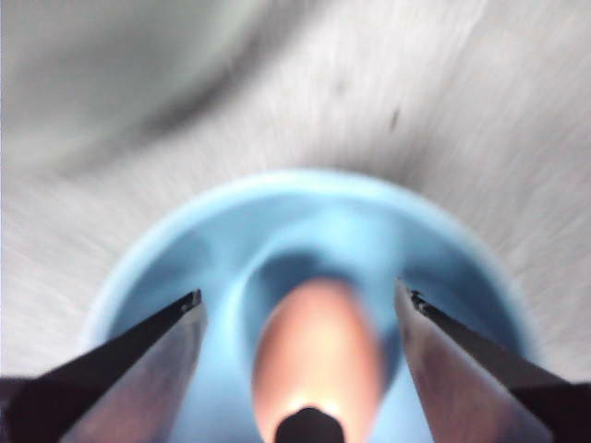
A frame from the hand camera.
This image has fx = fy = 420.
### sideways move needed to align with the plate at (185,267)? No need to be exact. Reply in plain English.
That's 0.04 m left.

### Estimate the camera's range to the brownish-orange egg at (319,352). No need to be exact. Reply in plain English.
Maybe 0.13 m.

### What's the vertical misalignment between the gripper heading and the brownish-orange egg at (319,352), seen in the wrist cam? No need to be exact. Reply in plain English.
0.01 m down relative to the gripper axis.

